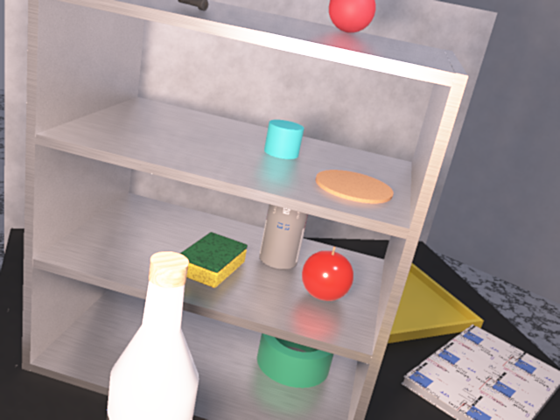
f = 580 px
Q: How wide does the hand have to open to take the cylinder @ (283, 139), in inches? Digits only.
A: 1.6
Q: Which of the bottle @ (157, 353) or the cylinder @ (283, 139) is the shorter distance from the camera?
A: bottle
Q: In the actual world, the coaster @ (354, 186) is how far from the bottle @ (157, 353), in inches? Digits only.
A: 11.5
